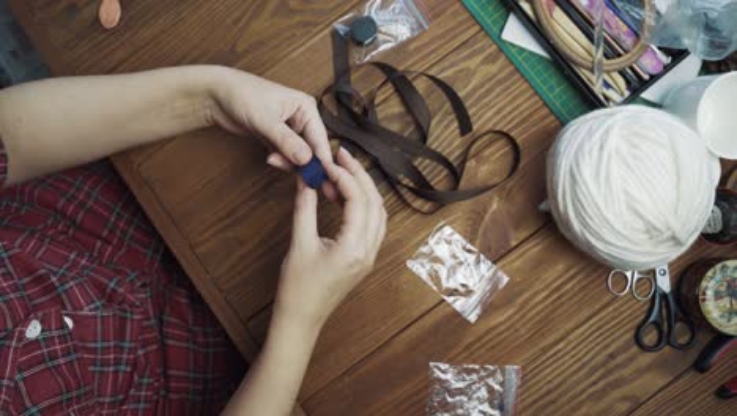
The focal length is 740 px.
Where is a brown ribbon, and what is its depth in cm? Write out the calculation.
Pixel: (396, 144)
Endpoints: (333, 84), (490, 189)
Apparent size = sqrt((490 - 333)**2 + (189 - 84)**2) = 189 px
Physical size ~ 19.0 cm
Depth = focal length * physical size / apparent size = 740 * 19.0 / 189 = 74.4 cm
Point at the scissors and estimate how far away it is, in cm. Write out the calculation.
Pixel: (665, 317)
Endpoints: (662, 267), (665, 345)
Apparent size = sqrt((665 - 662)**2 + (345 - 267)**2) = 78 px
Physical size ~ 7.7 cm
Depth = focal length * physical size / apparent size = 740 * 7.7 / 78 = 73.1 cm
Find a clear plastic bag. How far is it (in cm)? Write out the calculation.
Pixel: (457, 271)
Endpoints: (425, 243), (488, 301)
Apparent size = sqrt((488 - 425)**2 + (301 - 243)**2) = 86 px
Physical size ~ 8.5 cm
Depth = focal length * physical size / apparent size = 740 * 8.5 / 86 = 73.1 cm
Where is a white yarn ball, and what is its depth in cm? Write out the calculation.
Pixel: (632, 186)
Endpoints: (548, 159), (709, 211)
Apparent size = sqrt((709 - 548)**2 + (211 - 159)**2) = 169 px
Physical size ~ 14.5 cm
Depth = focal length * physical size / apparent size = 740 * 14.5 / 169 = 63.5 cm
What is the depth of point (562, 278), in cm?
72.8
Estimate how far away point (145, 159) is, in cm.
75.9
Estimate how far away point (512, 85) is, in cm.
73.8
